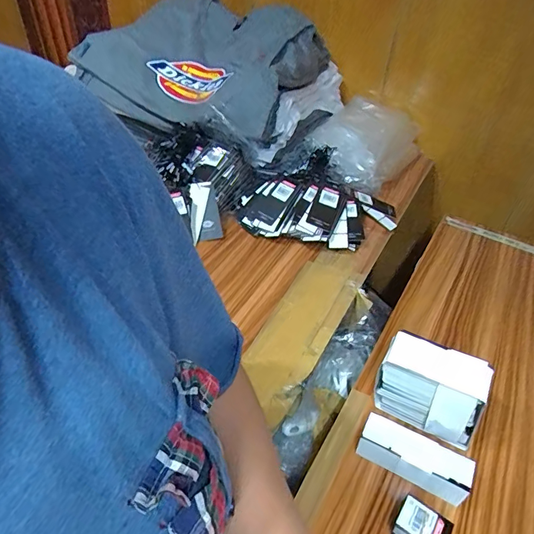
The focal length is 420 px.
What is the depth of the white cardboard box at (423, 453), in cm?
48.5
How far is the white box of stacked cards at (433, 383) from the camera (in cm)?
52.1
